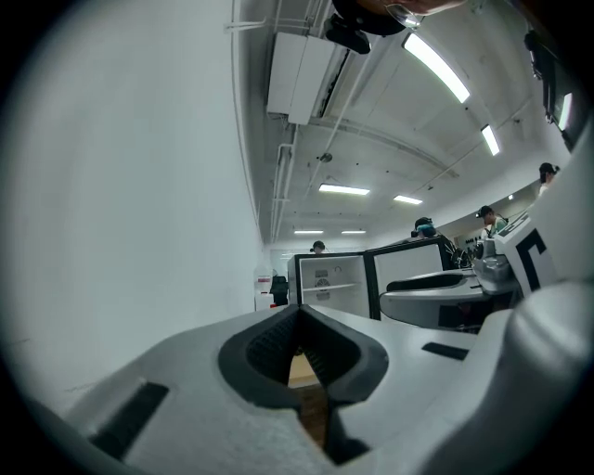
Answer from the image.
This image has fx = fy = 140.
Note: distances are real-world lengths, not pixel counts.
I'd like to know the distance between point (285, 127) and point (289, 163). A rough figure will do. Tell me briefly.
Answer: The distance from point (285, 127) to point (289, 163) is 0.6 m.
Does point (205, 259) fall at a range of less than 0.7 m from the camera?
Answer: yes
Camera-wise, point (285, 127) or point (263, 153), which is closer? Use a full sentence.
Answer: Of point (285, 127) and point (263, 153), the one in front from the camera's view is point (285, 127).
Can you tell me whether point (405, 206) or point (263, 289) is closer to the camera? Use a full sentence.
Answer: In this photo, of point (405, 206) and point (263, 289), the one closer to the camera is point (263, 289).
